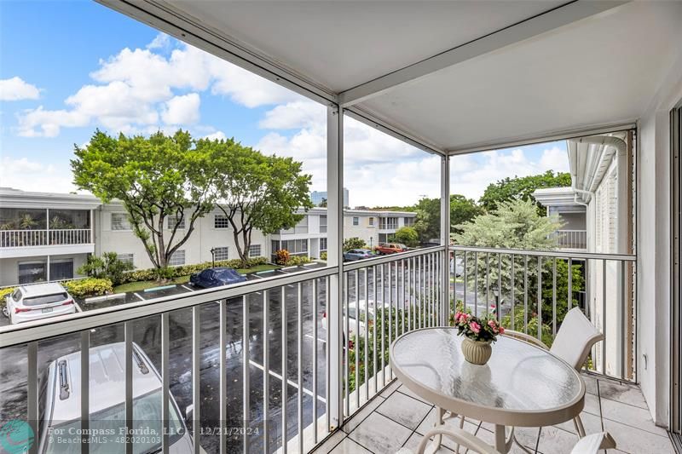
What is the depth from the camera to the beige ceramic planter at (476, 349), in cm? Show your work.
Edges: (461, 350), (492, 350)
Actual size across the line of sight ≈ 17.1 cm
Size in pixels = 492 - 461 = 31 px
Focal length ≈ 300 px
Distance = focal length * actual size / size in pixels = 300 * 17.1 / 31 = 165.5 cm
